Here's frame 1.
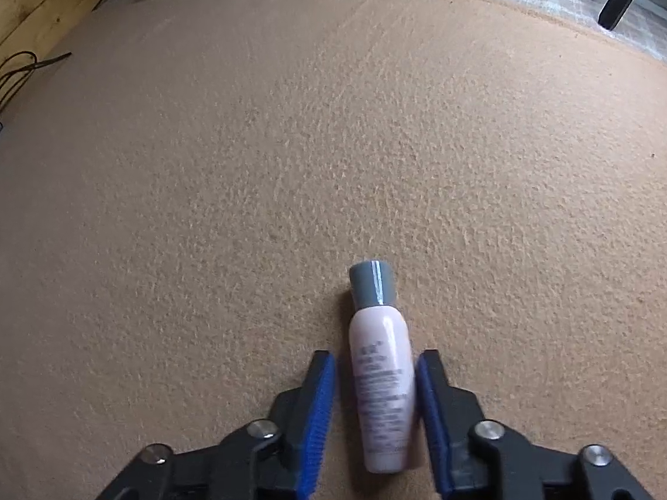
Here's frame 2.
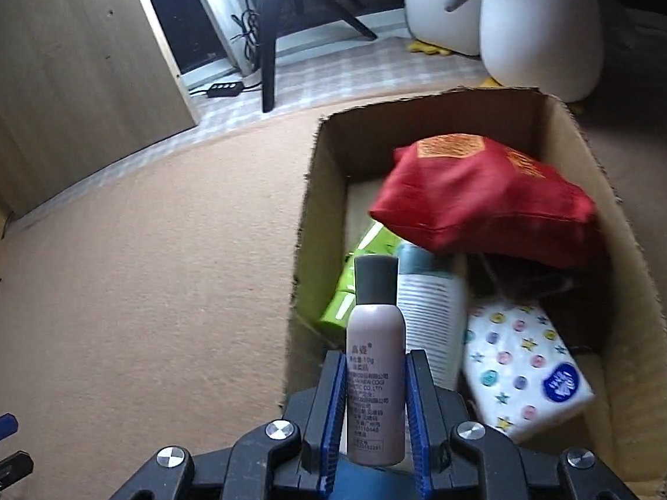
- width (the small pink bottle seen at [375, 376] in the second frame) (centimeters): 1.9
